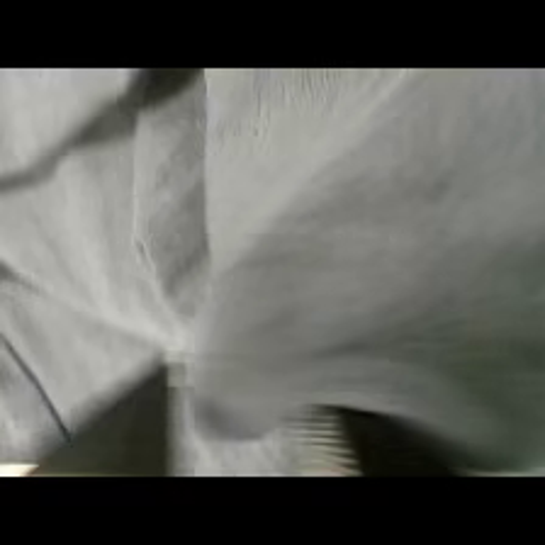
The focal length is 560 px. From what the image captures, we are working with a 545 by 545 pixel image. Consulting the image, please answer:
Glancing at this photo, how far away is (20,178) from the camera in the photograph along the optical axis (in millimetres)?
270
